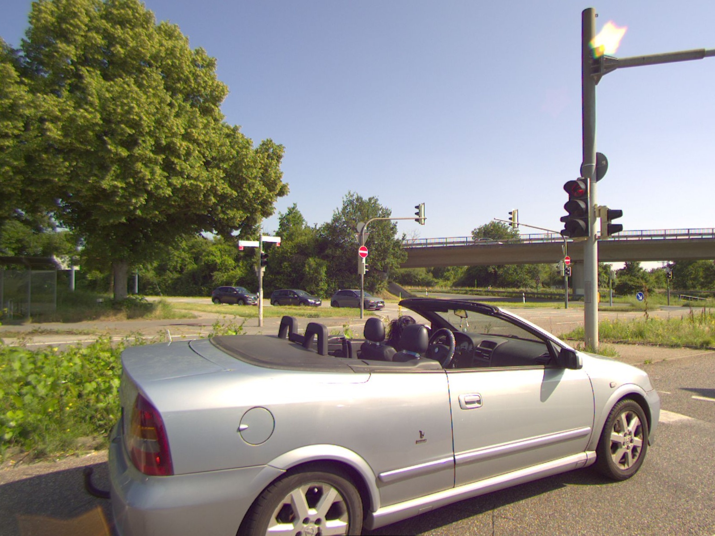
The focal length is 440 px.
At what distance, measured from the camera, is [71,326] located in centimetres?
1534

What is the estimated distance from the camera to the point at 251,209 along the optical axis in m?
21.2

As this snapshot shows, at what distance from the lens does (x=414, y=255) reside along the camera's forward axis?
58819 mm

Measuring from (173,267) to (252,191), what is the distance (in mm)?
46069

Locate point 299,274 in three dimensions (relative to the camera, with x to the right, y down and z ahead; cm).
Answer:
(-654, 78, 5030)

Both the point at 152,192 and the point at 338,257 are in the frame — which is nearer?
the point at 152,192

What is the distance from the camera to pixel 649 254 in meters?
53.8

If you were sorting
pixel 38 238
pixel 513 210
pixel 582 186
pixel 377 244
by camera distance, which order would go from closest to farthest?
pixel 582 186 < pixel 513 210 < pixel 38 238 < pixel 377 244

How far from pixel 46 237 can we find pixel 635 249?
59771mm

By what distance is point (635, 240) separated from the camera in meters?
50.0

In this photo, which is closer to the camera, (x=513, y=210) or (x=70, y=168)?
(x=70, y=168)

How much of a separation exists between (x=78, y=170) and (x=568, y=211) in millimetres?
16750

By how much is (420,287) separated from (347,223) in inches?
1253

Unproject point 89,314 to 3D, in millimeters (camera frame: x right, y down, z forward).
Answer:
(-11482, 1907, 19367)

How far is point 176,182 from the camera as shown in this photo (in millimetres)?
17783

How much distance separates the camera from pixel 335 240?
51764 millimetres

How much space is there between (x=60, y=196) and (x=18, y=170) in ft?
5.26

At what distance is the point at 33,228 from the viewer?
34.3m

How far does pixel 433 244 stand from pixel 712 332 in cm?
4520

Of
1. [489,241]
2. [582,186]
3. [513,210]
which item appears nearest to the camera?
[582,186]

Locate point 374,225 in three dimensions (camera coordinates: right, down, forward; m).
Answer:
(2.03, -4.69, 51.10)

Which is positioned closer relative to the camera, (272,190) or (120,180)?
(120,180)

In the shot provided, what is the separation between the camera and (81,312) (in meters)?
19.2
